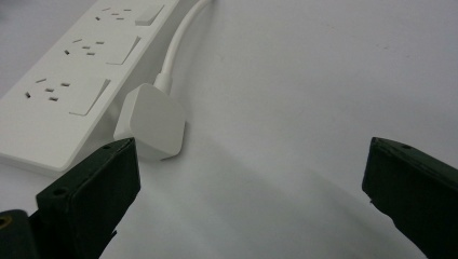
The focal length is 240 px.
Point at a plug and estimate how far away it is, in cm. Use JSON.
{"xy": [151, 120], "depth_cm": 12.7}
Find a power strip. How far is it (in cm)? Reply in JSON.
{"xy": [61, 105], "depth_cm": 14.8}
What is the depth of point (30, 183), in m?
0.15
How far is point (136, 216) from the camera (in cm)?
12.6
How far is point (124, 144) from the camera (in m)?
0.08
